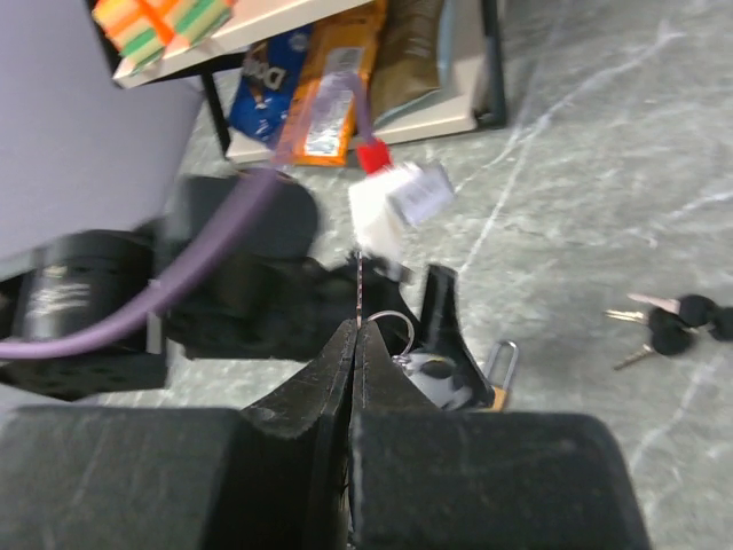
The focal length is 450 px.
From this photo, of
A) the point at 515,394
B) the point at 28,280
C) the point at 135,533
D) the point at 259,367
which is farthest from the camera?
the point at 259,367

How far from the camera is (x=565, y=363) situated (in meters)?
0.40

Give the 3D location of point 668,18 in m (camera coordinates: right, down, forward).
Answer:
(0.304, -0.262, 0.461)

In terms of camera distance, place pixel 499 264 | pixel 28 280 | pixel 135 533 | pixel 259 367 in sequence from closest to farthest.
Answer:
1. pixel 135 533
2. pixel 28 280
3. pixel 499 264
4. pixel 259 367

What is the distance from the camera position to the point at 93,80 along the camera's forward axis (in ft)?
2.75

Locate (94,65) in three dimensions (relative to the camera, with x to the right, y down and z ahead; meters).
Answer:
(-0.528, -0.389, 0.838)

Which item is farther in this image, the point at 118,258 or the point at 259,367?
the point at 259,367

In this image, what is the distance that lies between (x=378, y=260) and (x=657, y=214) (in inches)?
11.21

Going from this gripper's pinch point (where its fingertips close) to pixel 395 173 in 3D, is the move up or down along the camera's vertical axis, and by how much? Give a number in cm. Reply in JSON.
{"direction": "up", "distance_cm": 7.7}

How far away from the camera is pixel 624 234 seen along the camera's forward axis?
41.3cm

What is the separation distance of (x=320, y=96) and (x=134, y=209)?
505 millimetres

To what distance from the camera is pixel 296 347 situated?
0.26 m

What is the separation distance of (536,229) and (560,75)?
7.56 inches

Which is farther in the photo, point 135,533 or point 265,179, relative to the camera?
point 265,179

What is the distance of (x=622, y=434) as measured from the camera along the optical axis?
0.36 metres

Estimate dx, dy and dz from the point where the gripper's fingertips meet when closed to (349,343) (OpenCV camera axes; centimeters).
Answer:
(-0.1, 0.0, -2.9)

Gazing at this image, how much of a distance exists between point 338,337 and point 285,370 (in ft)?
1.58

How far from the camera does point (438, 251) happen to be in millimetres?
517

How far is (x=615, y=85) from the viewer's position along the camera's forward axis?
1.535ft

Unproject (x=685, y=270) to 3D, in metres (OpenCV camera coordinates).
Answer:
(0.262, -0.001, 0.377)

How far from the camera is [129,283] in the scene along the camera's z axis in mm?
235

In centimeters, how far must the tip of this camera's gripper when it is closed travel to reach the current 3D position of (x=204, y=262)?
8.2

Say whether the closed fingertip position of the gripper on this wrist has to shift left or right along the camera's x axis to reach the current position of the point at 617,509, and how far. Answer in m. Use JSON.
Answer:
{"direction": "right", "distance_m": 0.021}

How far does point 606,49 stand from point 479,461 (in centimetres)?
57.8

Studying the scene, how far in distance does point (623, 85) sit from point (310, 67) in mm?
409

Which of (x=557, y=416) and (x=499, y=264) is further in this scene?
(x=499, y=264)

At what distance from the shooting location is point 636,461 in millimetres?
351
